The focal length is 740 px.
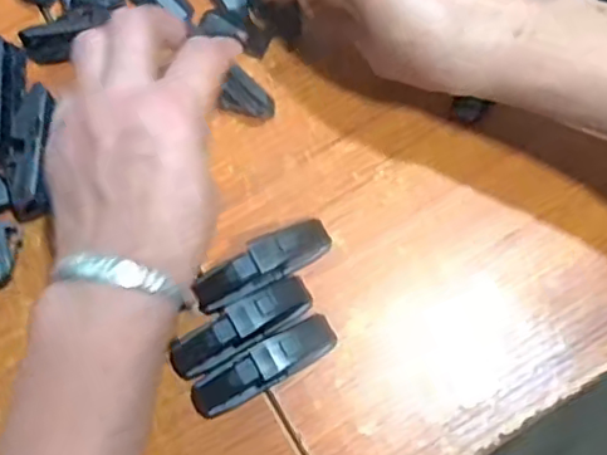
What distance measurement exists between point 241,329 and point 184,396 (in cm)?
4.9

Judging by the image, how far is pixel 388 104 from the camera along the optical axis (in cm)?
41.8

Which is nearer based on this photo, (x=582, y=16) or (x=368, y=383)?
(x=582, y=16)

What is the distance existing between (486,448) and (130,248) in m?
0.20

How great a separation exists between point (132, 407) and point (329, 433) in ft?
0.37

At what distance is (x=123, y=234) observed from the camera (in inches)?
12.01

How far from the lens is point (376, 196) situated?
1.328 feet

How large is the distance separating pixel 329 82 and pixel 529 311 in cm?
16.8

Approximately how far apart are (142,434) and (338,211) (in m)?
0.16

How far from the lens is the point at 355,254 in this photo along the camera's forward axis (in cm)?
39.3

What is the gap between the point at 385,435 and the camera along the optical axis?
0.37 meters

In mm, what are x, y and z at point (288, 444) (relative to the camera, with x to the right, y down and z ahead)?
(-8, 108, 368)

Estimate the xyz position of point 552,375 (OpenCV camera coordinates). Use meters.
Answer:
(0.127, 0.076, 0.378)

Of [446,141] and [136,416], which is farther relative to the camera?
[446,141]

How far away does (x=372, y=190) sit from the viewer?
0.41 metres

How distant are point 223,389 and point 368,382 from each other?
7.4cm

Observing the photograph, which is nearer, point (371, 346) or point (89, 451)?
point (89, 451)

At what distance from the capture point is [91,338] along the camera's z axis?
11.23 inches

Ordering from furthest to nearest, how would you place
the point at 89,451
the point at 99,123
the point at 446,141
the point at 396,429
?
the point at 446,141 > the point at 396,429 > the point at 99,123 > the point at 89,451

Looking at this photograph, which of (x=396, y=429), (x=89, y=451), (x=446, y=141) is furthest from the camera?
(x=446, y=141)

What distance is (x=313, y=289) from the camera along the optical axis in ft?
1.26

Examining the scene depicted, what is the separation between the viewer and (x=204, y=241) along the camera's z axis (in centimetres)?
32.3

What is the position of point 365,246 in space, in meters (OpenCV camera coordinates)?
(0.033, 0.010, 0.394)
